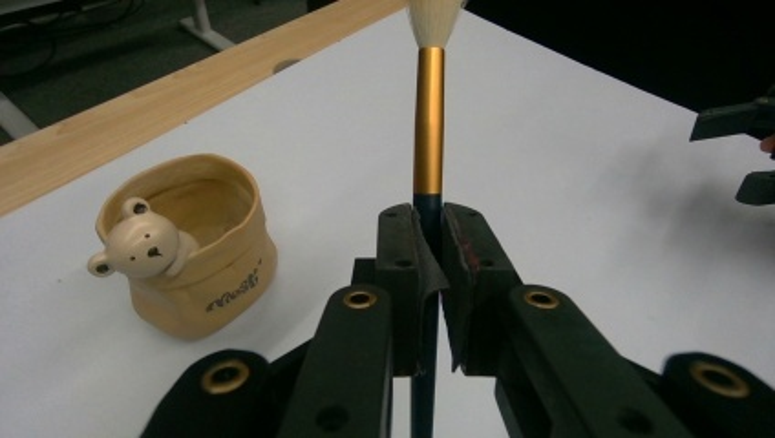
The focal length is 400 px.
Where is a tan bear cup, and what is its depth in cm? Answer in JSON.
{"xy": [189, 280], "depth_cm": 19.2}
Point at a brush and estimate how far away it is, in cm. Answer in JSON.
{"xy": [428, 126], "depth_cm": 10.2}
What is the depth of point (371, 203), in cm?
31.7
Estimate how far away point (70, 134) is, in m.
0.351
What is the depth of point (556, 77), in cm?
45.8
